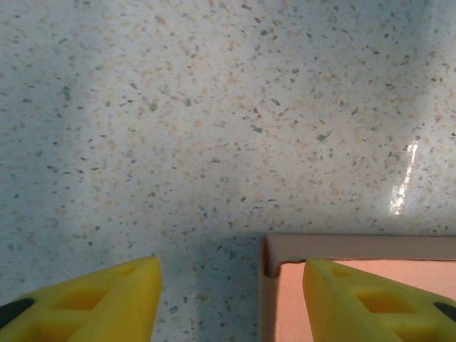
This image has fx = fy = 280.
> The box near (420, 261) is how far from the camera?
(a) 4.6 in (b) 1.2 in (c) 2.3 in
a
> Operator question: is the box near (420, 261) on the right of the gripper?
(a) Yes (b) No
a
